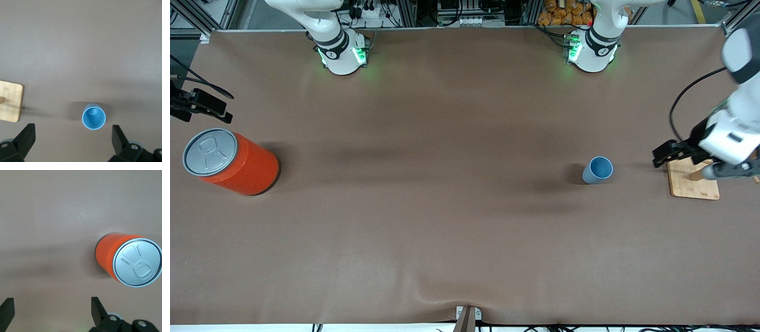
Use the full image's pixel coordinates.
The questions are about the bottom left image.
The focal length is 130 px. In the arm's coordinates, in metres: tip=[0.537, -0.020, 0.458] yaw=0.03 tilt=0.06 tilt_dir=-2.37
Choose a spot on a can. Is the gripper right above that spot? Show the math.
Can: at (128, 260)
Going straight down, the gripper lands at: (62, 248)
Error right in the picture ≈ 0.218 m
Error up in the picture ≈ -0.016 m
Picture right, in the arm's axes = (cos(yaw), sin(yaw)) = (cos(0.03), sin(0.03)) = (1.000, 0.030)
Picture up, in the arm's axes = (-sin(yaw), cos(yaw)) = (-0.030, 1.000)
Move = error right * picture right + error up * picture up = 0.218 * (1.000, 0.030) + (-0.016) * (-0.030, 1.000) = (0.218, -0.009) m
Goal = tip + move = (0.537, -0.020) + (0.218, -0.009) = (0.755, -0.029) m
Distance to move = sqrt(0.218^2 + (-0.009)^2) = 0.218 m
Lined up (within 0.02 m)? 0.218 >= 0.02, so no
